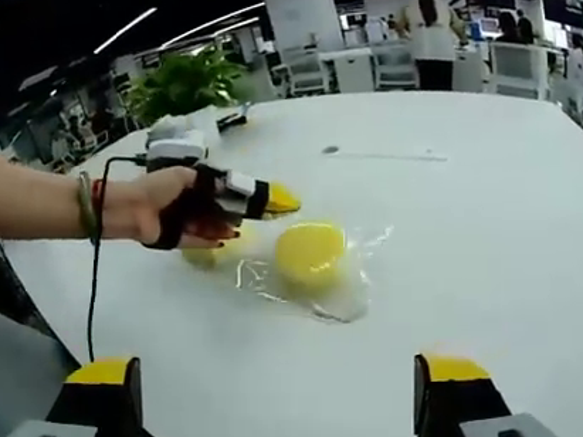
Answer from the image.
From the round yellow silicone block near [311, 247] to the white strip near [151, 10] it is 608 cm.
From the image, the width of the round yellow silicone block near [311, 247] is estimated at 7 cm.
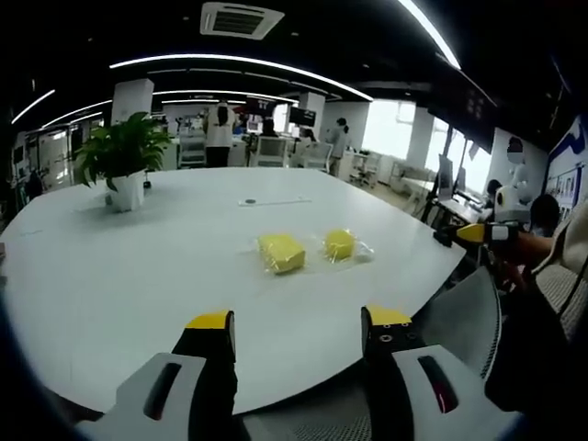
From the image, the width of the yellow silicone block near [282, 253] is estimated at 8 cm.
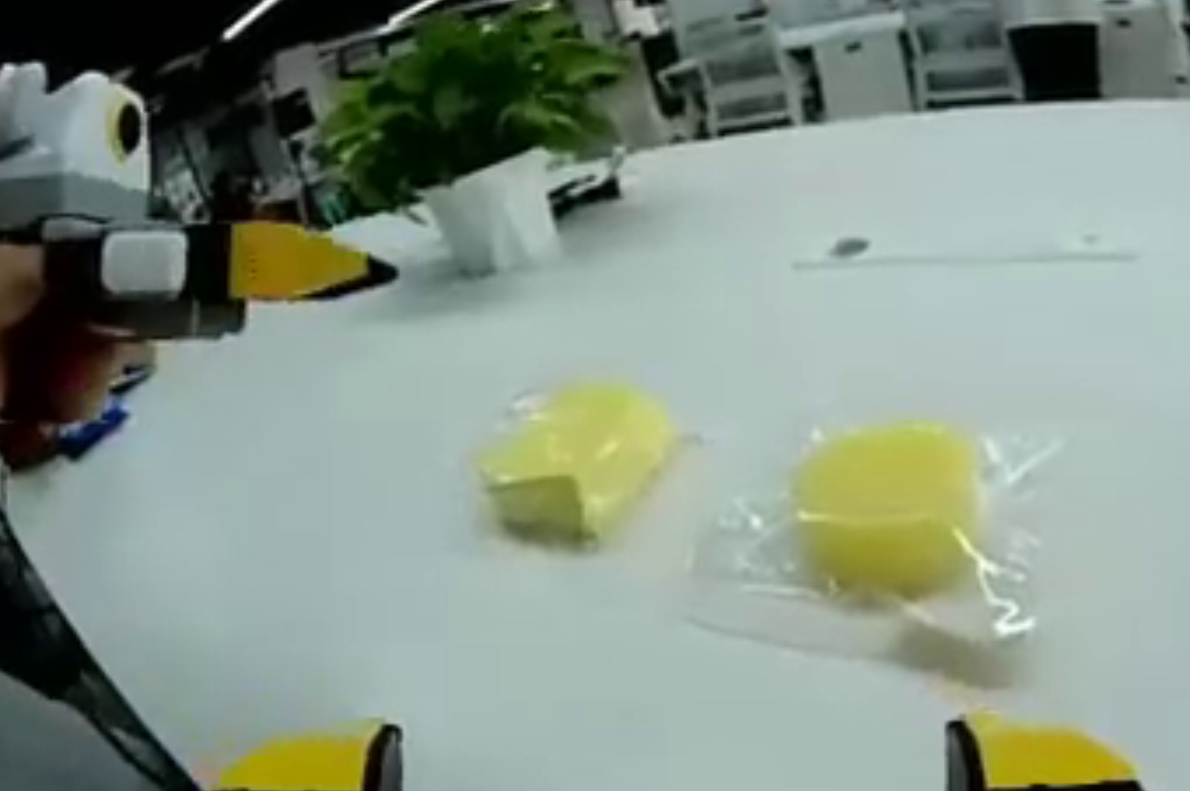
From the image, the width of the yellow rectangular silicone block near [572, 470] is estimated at 10 cm.
